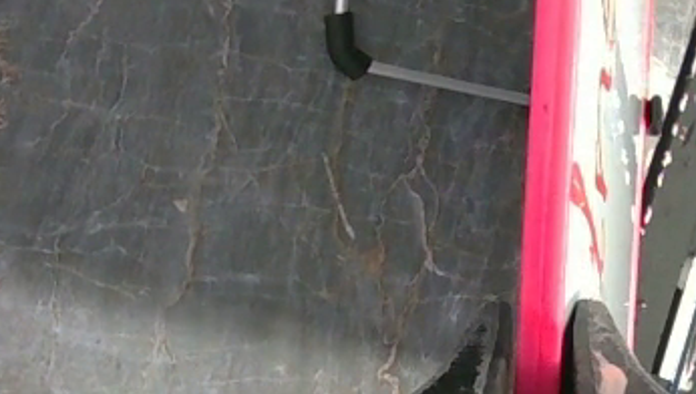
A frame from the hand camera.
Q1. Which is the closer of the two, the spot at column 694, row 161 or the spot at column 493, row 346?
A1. The spot at column 493, row 346.

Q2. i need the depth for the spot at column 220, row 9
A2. 316 millimeters.

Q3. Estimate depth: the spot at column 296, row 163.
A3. 331 millimeters.

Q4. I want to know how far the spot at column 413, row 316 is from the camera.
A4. 357 millimeters.

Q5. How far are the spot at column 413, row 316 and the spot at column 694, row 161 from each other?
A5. 198 millimeters.

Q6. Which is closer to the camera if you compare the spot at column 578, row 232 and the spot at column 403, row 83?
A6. The spot at column 578, row 232.

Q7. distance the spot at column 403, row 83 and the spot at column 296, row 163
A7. 56 millimeters.

